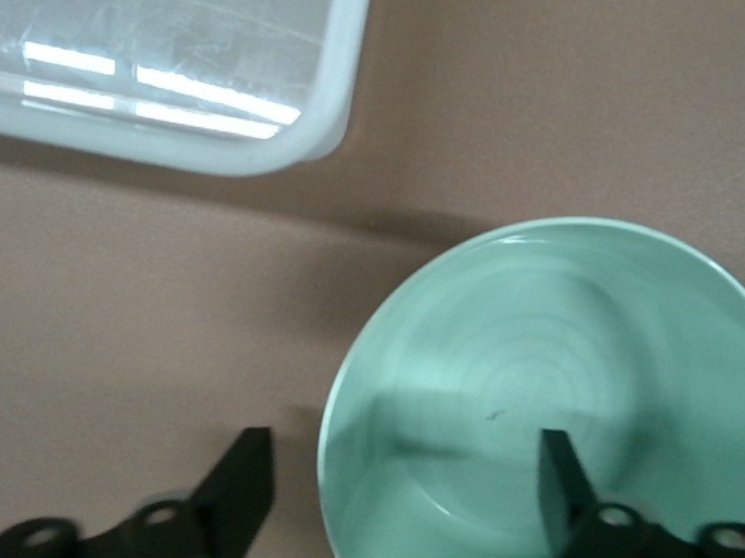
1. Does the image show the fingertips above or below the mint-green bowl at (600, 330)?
below
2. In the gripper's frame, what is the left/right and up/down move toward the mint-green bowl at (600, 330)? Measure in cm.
right 6.0 centimeters / up 3.8 centimeters
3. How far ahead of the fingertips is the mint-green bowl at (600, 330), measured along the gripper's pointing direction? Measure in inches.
roughly 0.7 inches
